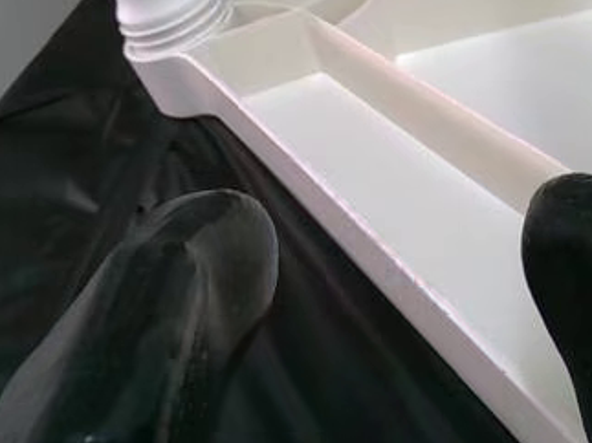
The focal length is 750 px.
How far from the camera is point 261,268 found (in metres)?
0.099

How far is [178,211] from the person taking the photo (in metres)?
0.089

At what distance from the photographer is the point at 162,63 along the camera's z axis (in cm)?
29.3

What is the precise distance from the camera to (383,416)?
17.6 centimetres

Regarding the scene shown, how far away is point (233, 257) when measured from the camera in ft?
0.290

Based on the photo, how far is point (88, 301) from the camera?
0.072 meters

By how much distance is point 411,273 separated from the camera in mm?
169

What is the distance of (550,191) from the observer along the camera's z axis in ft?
0.308

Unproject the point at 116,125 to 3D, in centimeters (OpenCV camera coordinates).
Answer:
(-8.2, -4.4, 34.7)

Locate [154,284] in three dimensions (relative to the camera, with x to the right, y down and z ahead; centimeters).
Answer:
(-1.3, 0.6, 7.3)

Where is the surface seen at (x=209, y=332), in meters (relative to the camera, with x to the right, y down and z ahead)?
(-0.008, 0.011, 0.076)

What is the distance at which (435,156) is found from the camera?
21.1cm

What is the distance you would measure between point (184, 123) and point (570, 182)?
238mm
